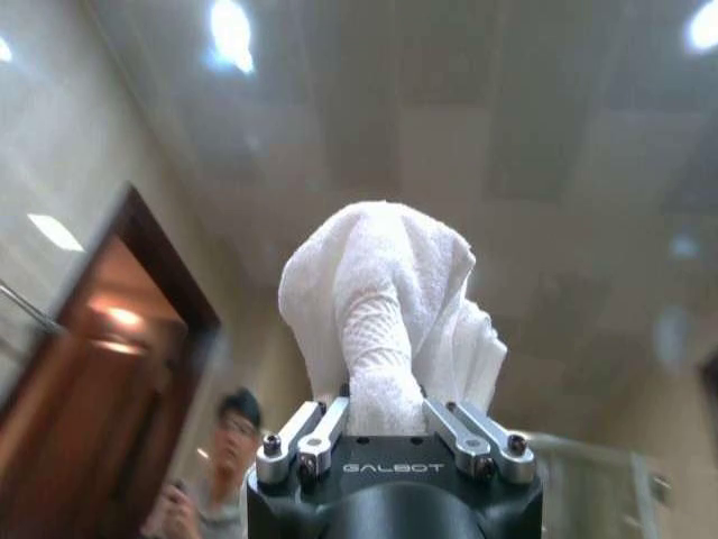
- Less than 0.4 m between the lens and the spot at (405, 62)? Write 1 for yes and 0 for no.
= 0
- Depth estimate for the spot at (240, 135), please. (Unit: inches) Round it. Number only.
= 51
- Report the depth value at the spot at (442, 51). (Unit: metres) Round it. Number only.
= 0.99
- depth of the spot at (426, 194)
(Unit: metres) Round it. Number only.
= 1.30
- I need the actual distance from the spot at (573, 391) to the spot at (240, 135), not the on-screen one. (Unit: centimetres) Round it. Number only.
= 185
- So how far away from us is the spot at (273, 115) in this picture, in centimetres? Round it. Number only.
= 123
